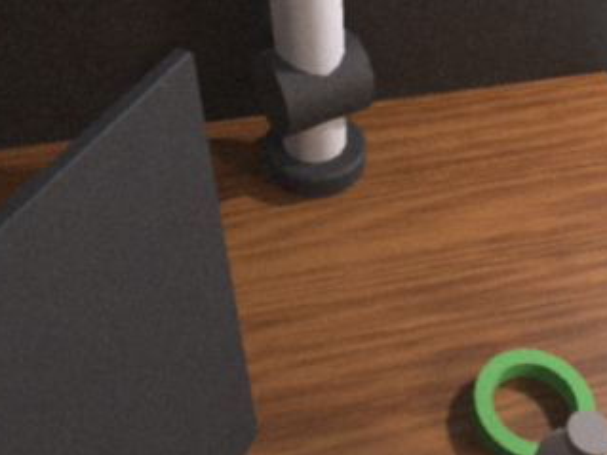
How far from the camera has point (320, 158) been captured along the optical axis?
2.666 ft

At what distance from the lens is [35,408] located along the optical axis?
28.2 centimetres

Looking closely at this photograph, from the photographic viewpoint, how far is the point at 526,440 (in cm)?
59.9

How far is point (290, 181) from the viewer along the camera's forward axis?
2.666 feet

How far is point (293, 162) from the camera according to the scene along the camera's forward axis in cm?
81.7

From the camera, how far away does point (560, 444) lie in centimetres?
47.2

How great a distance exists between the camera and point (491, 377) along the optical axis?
0.639 metres

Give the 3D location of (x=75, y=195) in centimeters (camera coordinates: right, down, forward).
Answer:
(-8.0, -1.2, 25.8)

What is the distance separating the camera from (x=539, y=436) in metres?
0.626

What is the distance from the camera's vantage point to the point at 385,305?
72.4 cm

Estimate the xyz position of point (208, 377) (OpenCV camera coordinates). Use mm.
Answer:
(-54, 86, 426)
